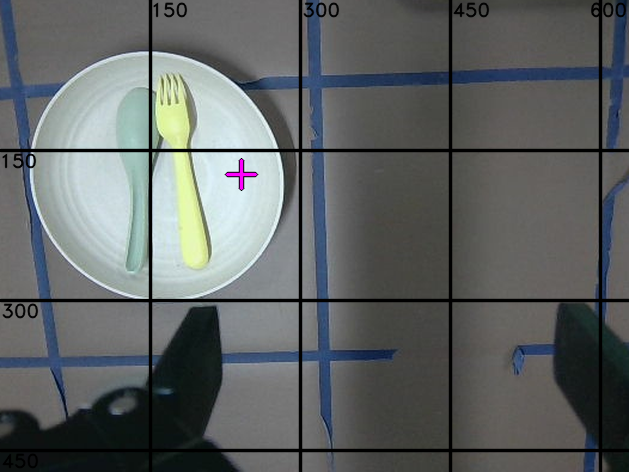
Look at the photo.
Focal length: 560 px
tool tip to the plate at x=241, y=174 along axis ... 0.304 meters.
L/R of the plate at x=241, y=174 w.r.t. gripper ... Left.
